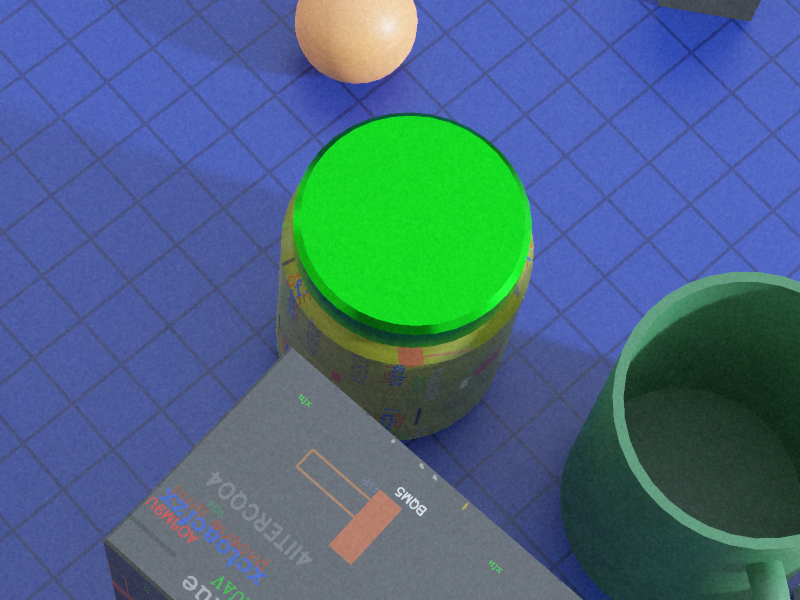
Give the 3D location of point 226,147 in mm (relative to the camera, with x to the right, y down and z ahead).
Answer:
(-57, -50, 731)

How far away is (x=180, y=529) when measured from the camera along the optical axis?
515mm

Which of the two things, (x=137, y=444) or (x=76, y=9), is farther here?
(x=76, y=9)

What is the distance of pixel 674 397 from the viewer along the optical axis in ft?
2.33

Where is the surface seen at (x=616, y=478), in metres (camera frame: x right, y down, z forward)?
(0.059, 0.049, 0.615)

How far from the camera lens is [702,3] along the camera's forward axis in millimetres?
753

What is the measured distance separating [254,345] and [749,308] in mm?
162

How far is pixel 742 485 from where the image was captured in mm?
700

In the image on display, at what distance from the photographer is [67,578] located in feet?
2.23

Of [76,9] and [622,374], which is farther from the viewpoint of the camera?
[76,9]

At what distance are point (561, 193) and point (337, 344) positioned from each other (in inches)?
5.41

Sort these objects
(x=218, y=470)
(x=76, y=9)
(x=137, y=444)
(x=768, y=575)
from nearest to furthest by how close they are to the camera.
(x=218, y=470), (x=768, y=575), (x=137, y=444), (x=76, y=9)

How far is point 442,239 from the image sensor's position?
617 mm

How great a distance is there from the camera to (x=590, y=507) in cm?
65.3

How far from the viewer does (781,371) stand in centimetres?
67.0

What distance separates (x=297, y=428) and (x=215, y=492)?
25 millimetres

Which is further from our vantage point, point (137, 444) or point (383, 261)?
point (137, 444)

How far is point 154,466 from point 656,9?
232 mm

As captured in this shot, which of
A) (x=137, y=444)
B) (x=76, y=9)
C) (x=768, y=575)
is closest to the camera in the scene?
(x=768, y=575)

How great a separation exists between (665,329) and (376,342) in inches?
3.32

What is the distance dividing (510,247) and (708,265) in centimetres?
13.2

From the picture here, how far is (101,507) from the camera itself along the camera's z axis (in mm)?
687

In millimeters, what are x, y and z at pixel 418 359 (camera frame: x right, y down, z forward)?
(5, 17, 624)
